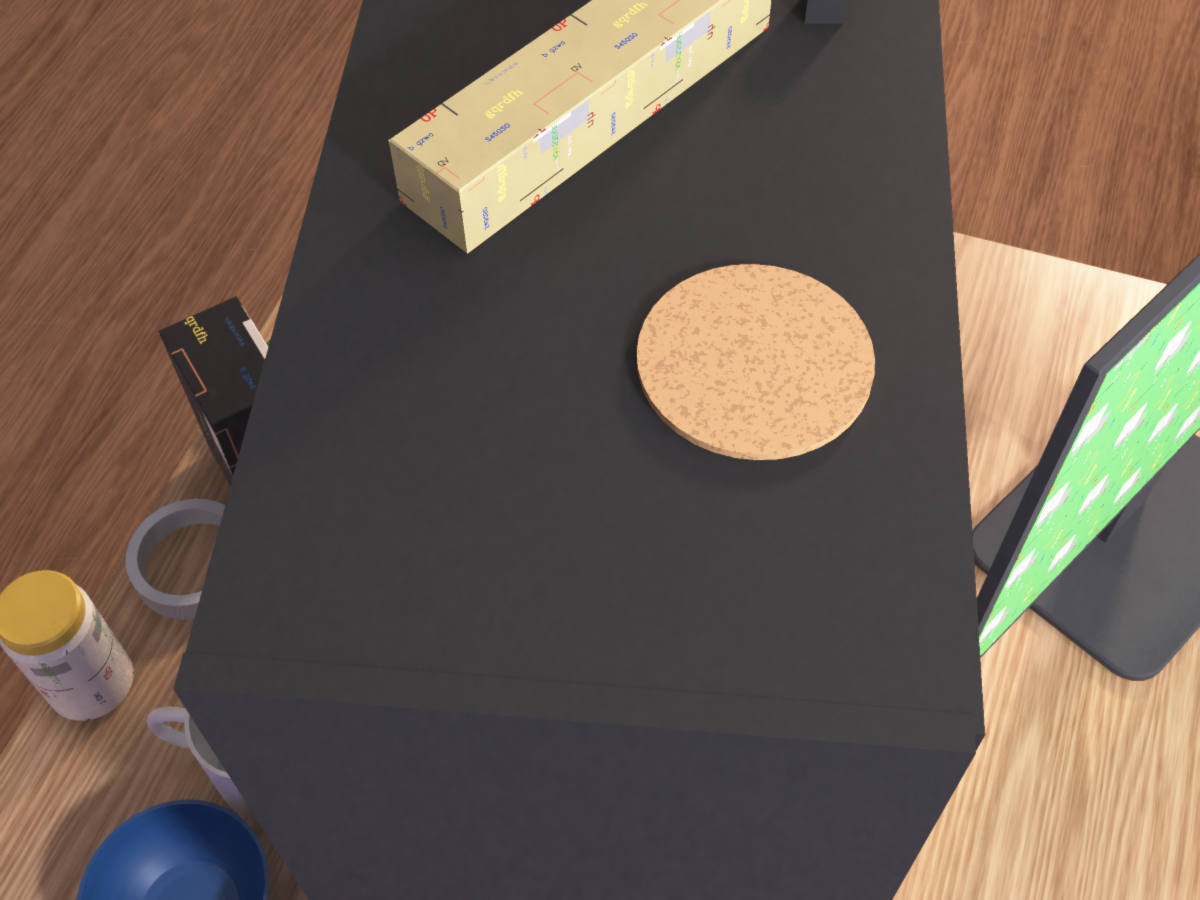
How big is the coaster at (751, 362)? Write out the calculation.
Physical span ≈ 9.2 cm
Opposite edges: (637, 362), (874, 362)
Apparent span = 874 - 637 = 237 px
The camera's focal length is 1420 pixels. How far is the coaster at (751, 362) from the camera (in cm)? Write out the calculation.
Distance from the camera = focal length * physical span / apparent span = 1420 * 9.2 / 237 = 55.1 cm
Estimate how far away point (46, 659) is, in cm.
94.5
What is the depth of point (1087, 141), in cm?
253.9
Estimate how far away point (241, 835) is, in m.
0.952
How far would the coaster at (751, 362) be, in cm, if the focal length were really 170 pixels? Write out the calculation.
Distance from the camera = focal length * physical span / apparent span = 170 * 9.2 / 237 = 6.6 cm
